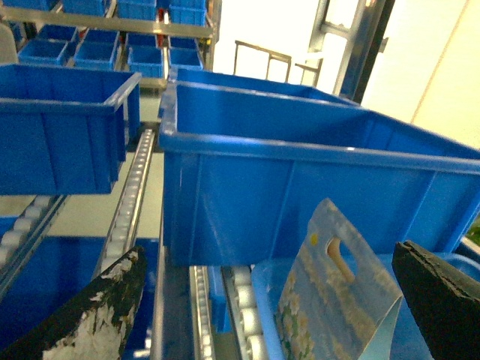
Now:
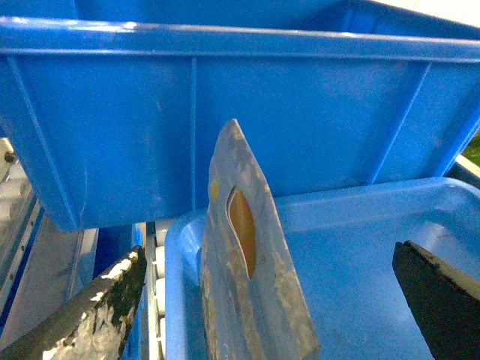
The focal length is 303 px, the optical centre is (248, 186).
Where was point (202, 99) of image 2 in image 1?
[294, 185]
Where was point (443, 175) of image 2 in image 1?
[452, 251]
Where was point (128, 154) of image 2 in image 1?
[240, 215]
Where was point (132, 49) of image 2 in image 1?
[264, 156]
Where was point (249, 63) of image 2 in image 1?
[325, 166]
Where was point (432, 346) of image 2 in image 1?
on the gripper
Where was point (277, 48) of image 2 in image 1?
[343, 159]
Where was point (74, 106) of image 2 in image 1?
[221, 184]
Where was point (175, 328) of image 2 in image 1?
[271, 335]
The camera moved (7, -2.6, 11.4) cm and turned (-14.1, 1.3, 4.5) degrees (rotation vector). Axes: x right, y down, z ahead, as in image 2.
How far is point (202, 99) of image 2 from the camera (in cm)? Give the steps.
In image 1: (294, 185)
Lens distortion: small
Without the rotation = (294, 185) rotated by (14.1, -1.3, -4.5) degrees = (285, 106)
Disparity in x = 285 − 202 = 83 px
Pixels from centre = 285 − 248 = 37 px
Depth = (focal length × move right − pixels from centre × move ahead) / disparity = (303 × 7 − 37 × 11.4) / 83 = (2121 − 421.8) / 83 = 1699.2 / 83 = 20.5 cm
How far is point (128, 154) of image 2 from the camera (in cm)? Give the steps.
In image 1: (240, 215)
Lens distortion: small
Without the rotation = (240, 215) rotated by (14.1, -1.3, -4.5) degrees = (232, 141)
Disparity in x = 232 − 128 = 104 px
Pixels from centre = 232 − 248 = -16 px
Depth = (focal length × move right − pixels from centre × move ahead) / disparity = (303 × 7 − (-16) × 11.4) / 104 = (2121 − (-182.4)) / 104 = 2303.4 / 104 = 22.1 cm
